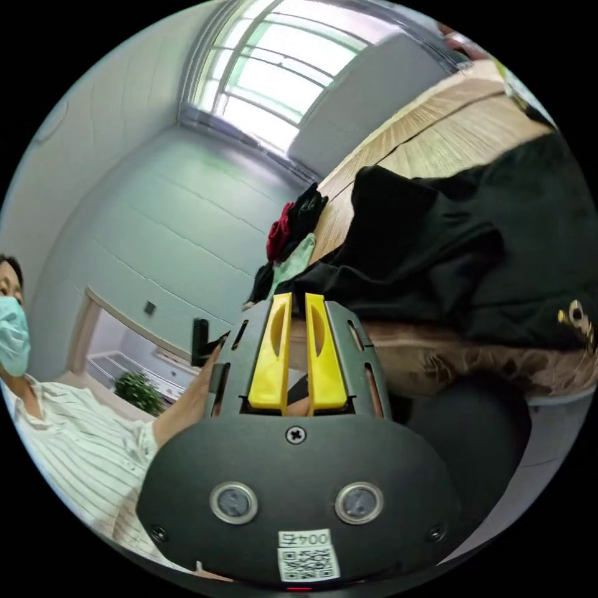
So which is further, the surface at column 341, row 199 or the surface at column 221, row 256?
Answer:
surface at column 221, row 256
Relative to the camera, is the surface at column 266, row 446 nearer than the surface at column 213, row 246?
Answer:
yep
How far is the surface at column 206, row 250 from me, looking through this camera? Measure in metres. Leave out the unit.
Answer:
1.77
What is the distance between the camera and the surface at column 293, row 173? Measure in metres. Leave out the unit.
Answer:
2.33
Distance of the surface at column 160, row 313 from the lens? Measure in metres. Leave out the unit.
Answer:
1.45
Can you estimate how far the surface at column 266, row 446 is from the surface at column 221, row 256? Measure in metres. Leave out the unit.
Answer:
2.09
